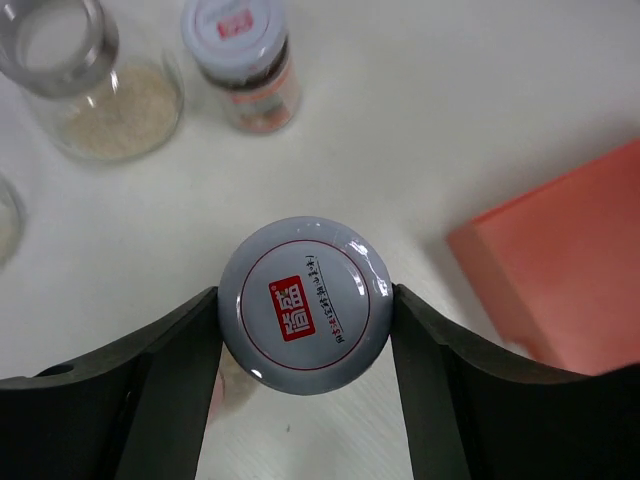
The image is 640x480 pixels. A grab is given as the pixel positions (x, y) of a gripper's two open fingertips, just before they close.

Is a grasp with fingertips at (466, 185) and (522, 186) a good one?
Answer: No

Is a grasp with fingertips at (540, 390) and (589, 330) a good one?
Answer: No

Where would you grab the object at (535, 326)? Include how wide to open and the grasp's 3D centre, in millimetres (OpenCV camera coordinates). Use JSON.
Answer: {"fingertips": [[454, 266], [514, 269]], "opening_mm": 39, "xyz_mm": [105, 16, 255]}

